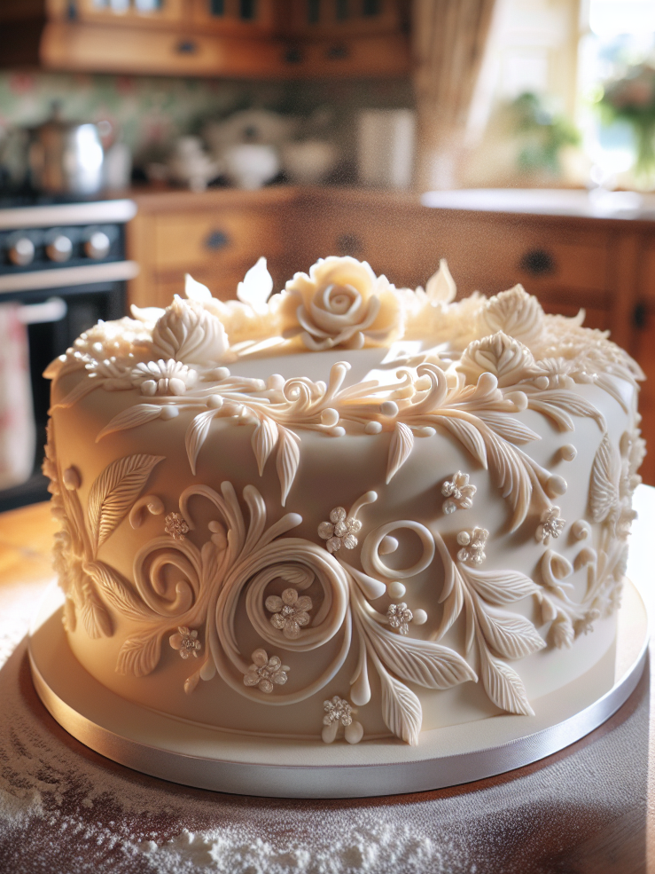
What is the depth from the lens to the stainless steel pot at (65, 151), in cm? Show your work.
Edges: (54, 107), (54, 194)
True span across the view ≈ 24.3 cm
Span in the image = 194 - 107 = 87 px
Focal length ≈ 980 px
Depth = focal length · true span / span in the image = 980 · 24.3 / 87 = 273.7 cm
